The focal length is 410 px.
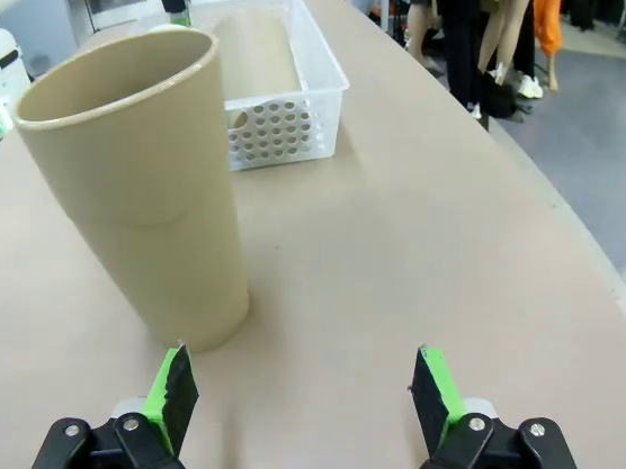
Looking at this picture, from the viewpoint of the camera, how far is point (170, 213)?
15.0cm

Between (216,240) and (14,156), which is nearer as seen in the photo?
(216,240)

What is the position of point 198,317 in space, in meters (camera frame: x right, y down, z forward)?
(-0.059, 0.043, 0.203)

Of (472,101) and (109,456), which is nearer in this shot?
(109,456)

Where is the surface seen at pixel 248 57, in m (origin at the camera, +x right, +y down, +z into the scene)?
(-0.056, -0.156, 0.336)

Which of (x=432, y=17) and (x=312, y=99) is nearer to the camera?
(x=312, y=99)

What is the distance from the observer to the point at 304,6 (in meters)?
0.42

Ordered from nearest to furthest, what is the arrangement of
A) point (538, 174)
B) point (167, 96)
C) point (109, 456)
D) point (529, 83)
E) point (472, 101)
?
point (109, 456), point (167, 96), point (538, 174), point (472, 101), point (529, 83)

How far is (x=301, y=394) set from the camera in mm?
207

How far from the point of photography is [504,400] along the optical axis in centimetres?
19.4

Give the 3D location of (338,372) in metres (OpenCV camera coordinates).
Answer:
(0.014, 0.075, 0.214)

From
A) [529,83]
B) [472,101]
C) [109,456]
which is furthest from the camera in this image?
[529,83]

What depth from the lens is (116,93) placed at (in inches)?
7.00

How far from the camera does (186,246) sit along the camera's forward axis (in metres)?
0.17

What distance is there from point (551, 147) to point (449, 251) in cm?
201.5

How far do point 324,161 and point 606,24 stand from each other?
5877 millimetres

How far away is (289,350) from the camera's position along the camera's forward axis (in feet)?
0.74

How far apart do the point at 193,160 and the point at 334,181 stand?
7.78 inches

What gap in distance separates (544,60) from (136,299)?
3.45m

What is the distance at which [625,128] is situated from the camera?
2023 millimetres

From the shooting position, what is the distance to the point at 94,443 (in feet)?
0.28

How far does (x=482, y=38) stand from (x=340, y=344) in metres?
2.29
